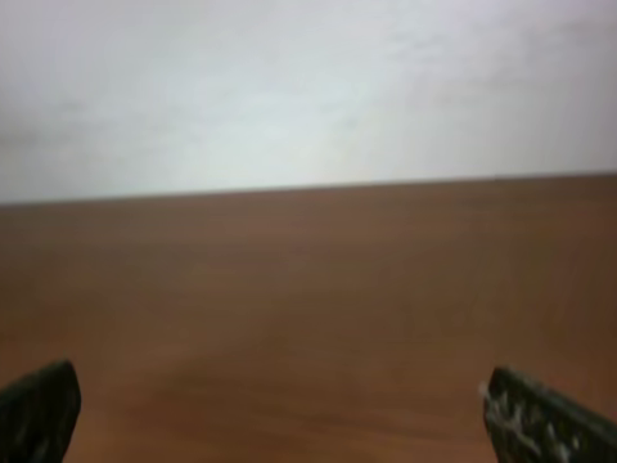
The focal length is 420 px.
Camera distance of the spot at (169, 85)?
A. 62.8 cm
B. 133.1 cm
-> A.
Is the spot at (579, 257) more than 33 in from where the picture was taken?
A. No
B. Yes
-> A.
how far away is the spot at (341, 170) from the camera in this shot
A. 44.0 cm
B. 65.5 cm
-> B.
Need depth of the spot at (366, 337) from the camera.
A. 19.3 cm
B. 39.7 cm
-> B.
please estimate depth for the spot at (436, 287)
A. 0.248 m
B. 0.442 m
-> B.
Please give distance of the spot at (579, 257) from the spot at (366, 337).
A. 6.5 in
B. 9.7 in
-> B.
